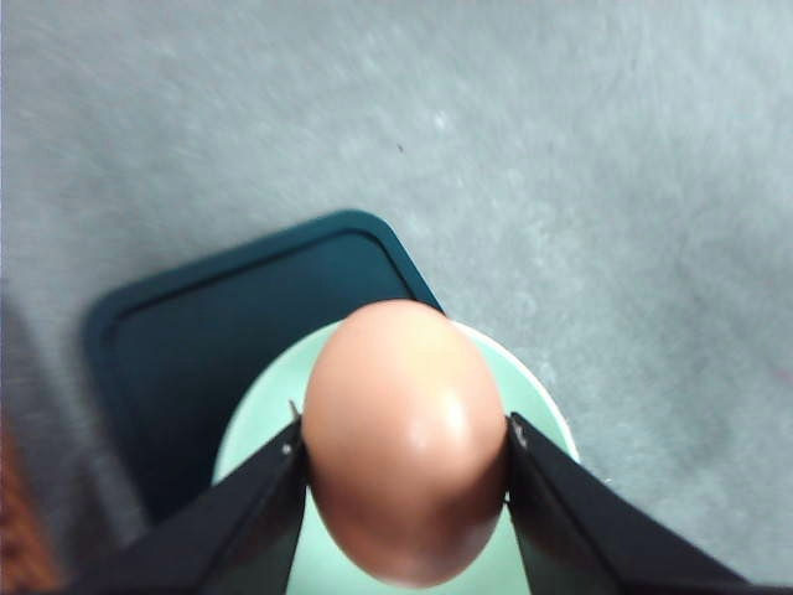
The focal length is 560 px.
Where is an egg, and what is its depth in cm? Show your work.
Location: (405, 422)
Endpoints: (305, 443), (506, 443)
Size in the image = 506 − 305 = 201 px
Actual size ≈ 3.9 cm
Depth = focal length × actual size ÷ size in the image = 560 × 3.9 ÷ 201 = 10.9 cm
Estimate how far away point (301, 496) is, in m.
0.112
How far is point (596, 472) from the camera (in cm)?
29.0
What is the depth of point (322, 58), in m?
0.379
